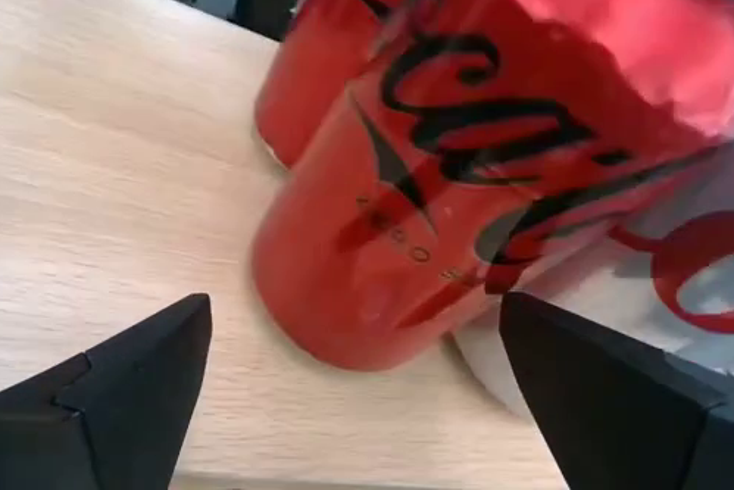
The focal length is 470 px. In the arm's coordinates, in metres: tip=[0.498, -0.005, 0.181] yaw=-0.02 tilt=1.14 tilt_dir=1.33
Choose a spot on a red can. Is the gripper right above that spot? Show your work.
Red can: at (439, 181)
Spot straight below the gripper: (295, 371)
Error right in the image: about -0.001 m
Error up in the image: about 0.010 m
Image right, in the arm's axes = (cos(yaw), sin(yaw)) = (cos(-0.02), sin(-0.02)) = (1.000, -0.020)
Image up, in the arm's axes = (-sin(yaw), cos(yaw)) = (0.020, 1.000)
Move = error right * image right + error up * image up = -0.001 * (1.000, -0.020) + 0.010 * (0.020, 1.000) = (-0.001, 0.010) m
Goal = tip + move = (0.498, -0.005) + (-0.001, 0.010) = (0.497, 0.005) m
Length of the move = sqrt((-0.001)^2 + 0.010^2) = 0.010 m
Lined up (within 0.02 m)? 0.010 < 0.02, so yes
